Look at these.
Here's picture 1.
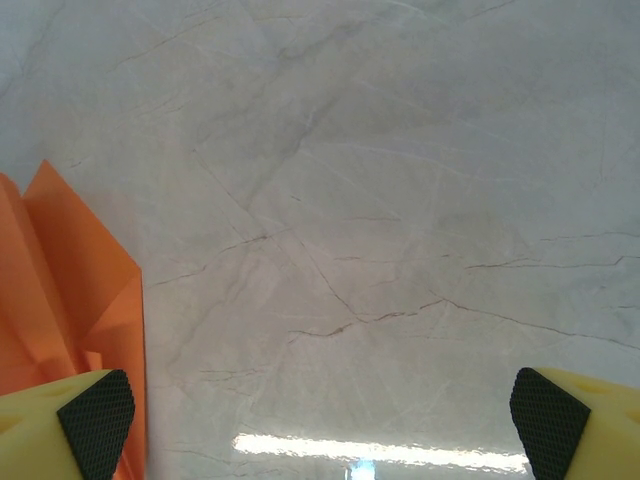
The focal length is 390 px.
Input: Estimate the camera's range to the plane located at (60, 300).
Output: 0.222 m
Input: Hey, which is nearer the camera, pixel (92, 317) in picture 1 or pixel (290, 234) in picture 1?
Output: Pixel (290, 234) in picture 1
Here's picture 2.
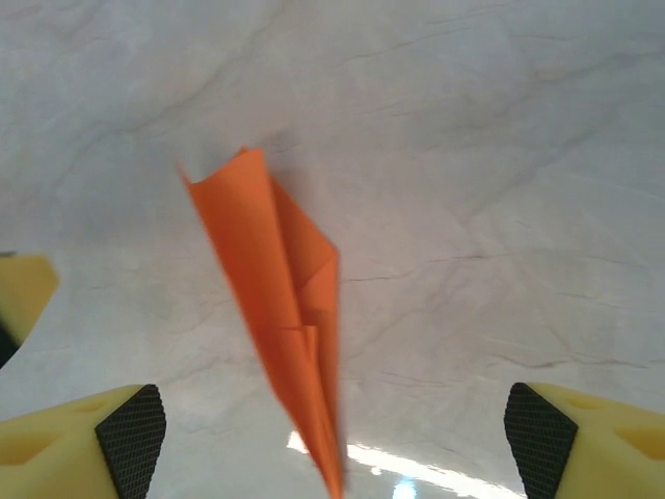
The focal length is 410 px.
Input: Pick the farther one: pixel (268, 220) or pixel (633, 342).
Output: Pixel (268, 220)
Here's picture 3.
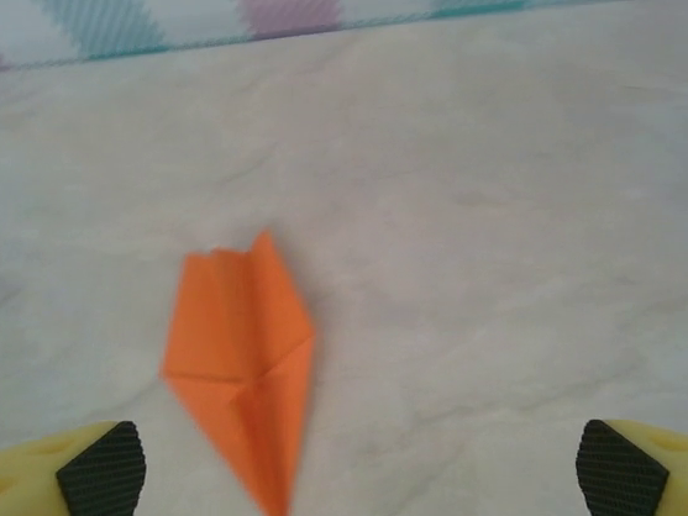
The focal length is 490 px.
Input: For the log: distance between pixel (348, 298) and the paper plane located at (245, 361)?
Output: 0.086 m
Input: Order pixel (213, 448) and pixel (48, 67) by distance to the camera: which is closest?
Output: Pixel (213, 448)
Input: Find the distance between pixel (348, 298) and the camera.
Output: 0.354 m
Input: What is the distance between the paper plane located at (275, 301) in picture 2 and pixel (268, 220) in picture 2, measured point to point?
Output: 0.044 m
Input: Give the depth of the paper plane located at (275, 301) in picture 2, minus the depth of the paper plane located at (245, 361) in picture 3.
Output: -0.100 m
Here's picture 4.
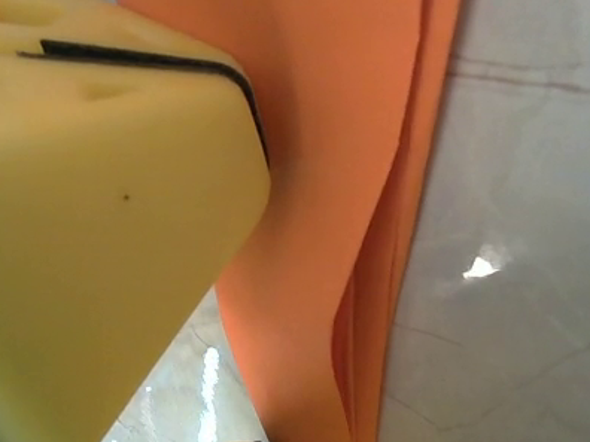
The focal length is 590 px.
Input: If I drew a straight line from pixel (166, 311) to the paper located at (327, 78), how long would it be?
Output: 0.029 m
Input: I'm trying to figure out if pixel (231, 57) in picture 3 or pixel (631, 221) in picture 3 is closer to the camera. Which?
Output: Pixel (631, 221) in picture 3
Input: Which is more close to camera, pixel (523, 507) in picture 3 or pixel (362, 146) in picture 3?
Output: Pixel (523, 507) in picture 3
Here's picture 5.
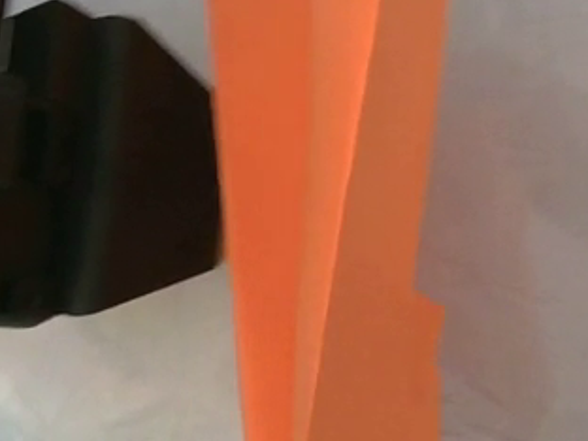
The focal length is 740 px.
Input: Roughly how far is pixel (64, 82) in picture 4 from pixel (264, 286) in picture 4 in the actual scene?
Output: 0.040 m
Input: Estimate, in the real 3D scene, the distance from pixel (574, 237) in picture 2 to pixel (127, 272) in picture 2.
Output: 0.286 m
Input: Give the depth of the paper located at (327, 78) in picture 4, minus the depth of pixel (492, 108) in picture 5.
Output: -0.139 m
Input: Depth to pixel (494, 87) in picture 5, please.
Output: 0.203 m
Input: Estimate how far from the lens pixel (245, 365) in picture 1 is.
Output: 0.187 m
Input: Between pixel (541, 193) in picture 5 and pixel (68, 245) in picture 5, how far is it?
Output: 0.116 m
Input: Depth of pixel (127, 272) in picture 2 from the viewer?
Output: 0.302 m
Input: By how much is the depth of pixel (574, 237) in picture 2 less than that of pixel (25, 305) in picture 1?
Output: 0.040 m
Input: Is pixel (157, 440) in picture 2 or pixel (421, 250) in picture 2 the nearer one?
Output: Pixel (157, 440) in picture 2
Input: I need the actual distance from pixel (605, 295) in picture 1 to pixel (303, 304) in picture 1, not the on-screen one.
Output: 0.115 m
